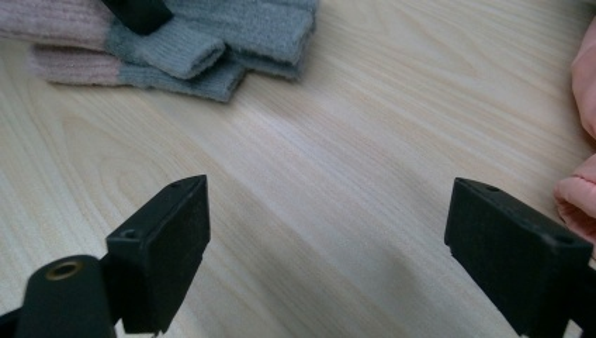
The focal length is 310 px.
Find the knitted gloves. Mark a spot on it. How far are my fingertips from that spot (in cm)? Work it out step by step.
Where the fingertips would meet: at (321, 186), depth ≈ 11.2 cm
Knitted gloves: at (232, 35), depth ≈ 15.4 cm
Ahead = object depth - fingertip depth = 15.4 - 11.2 = 4.2 cm
Right of the fingertips ≈ -4.2 cm
Down from the fingertips ≈ -7.4 cm
Total distance = sqrt(ahead^2 + right^2 + down^2) = sqrt(4.2^2 + (-4.2)^2 + (-7.4)^2) = 9.5 cm
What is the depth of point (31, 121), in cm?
16.1
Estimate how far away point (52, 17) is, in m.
0.146
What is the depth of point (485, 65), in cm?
17.1
